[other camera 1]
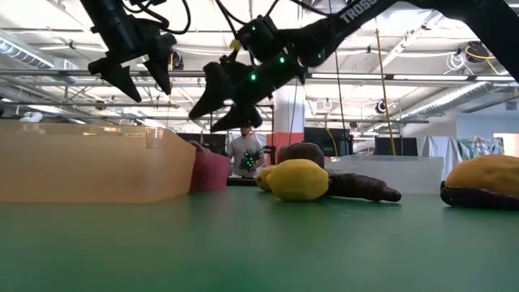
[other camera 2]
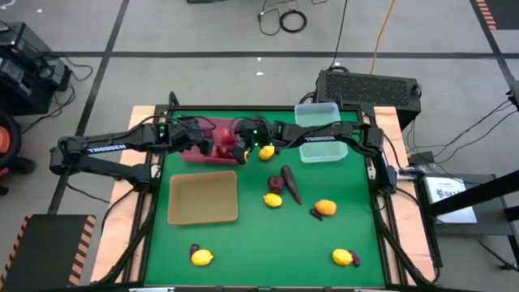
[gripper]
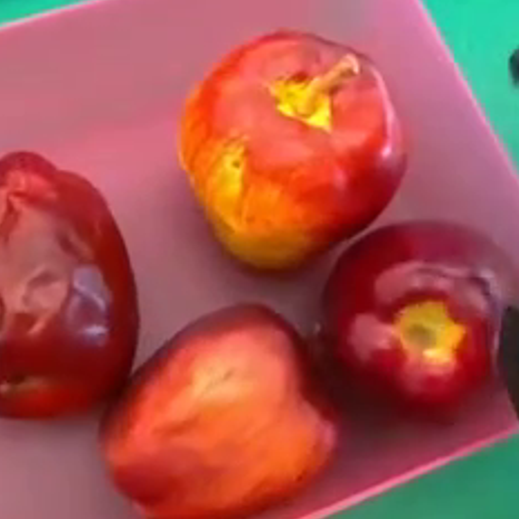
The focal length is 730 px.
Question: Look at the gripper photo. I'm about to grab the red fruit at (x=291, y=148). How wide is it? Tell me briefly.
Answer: 72 mm

